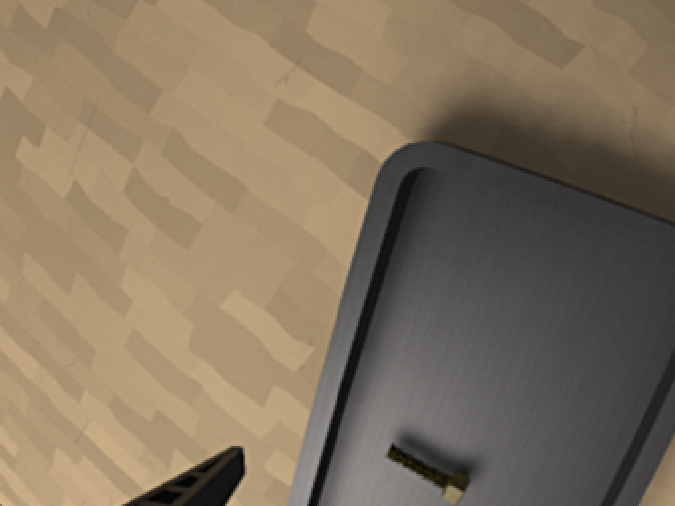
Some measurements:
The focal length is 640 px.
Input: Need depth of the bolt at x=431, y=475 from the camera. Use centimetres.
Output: The bolt at x=431, y=475 lies at roughly 18.6 cm from the camera.
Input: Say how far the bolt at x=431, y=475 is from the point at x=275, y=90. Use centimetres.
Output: A string stretched from the bolt at x=431, y=475 to the point at x=275, y=90 would measure 12.7 cm.
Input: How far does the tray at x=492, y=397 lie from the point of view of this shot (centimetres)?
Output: The camera is separated from the tray at x=492, y=397 by 18.2 cm.
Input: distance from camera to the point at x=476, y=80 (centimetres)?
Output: The range from the camera to the point at x=476, y=80 is 17.2 cm.
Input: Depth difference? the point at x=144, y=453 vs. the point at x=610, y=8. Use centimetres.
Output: The additional distance from the camera to the point at x=144, y=453, beyond the point at x=610, y=8, is 8.6 cm.
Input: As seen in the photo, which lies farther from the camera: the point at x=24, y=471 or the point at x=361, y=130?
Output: In terms of distance to the camera, between the point at x=24, y=471 and the point at x=361, y=130 the larger belongs to the point at x=24, y=471.
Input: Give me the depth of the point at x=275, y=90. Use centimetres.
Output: Along the camera's viewing axis, the point at x=275, y=90 is 19.5 cm out.
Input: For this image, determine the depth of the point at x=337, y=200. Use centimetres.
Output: In this image, the depth of the point at x=337, y=200 is roughly 19.3 cm.
